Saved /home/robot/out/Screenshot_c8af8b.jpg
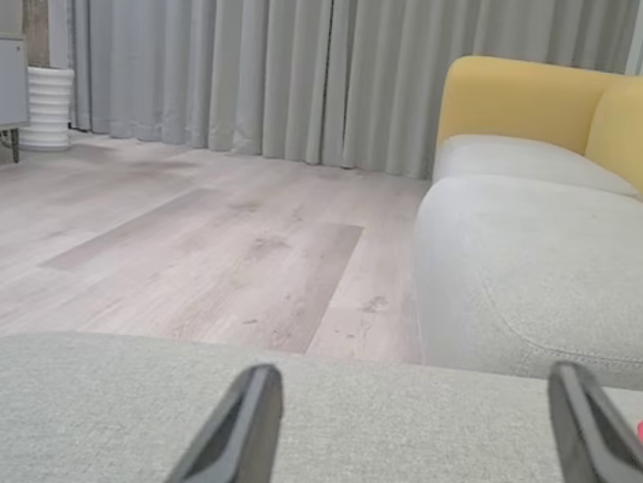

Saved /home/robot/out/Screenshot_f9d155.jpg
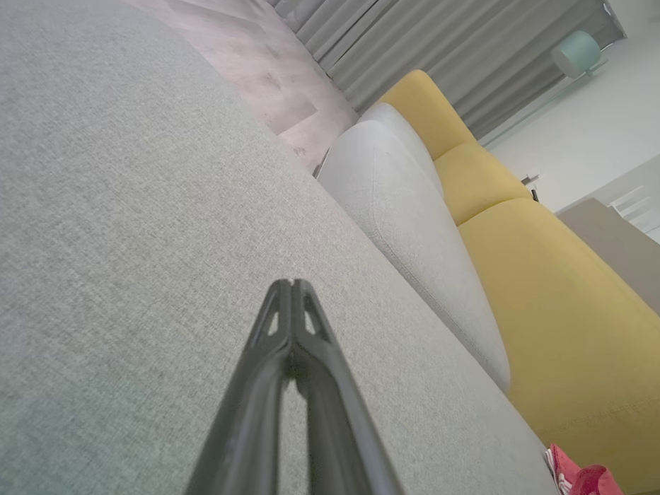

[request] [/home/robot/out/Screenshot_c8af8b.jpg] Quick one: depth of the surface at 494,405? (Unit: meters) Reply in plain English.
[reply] 0.41 m.
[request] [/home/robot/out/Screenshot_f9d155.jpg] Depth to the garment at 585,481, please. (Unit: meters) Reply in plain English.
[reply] Somewhere near 0.46 m.
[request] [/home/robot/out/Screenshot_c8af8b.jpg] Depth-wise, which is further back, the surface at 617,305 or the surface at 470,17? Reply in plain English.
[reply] Probably the surface at 470,17.
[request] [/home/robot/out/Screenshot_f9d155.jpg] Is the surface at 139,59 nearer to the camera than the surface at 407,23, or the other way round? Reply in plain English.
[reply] The surface at 139,59 is closest.
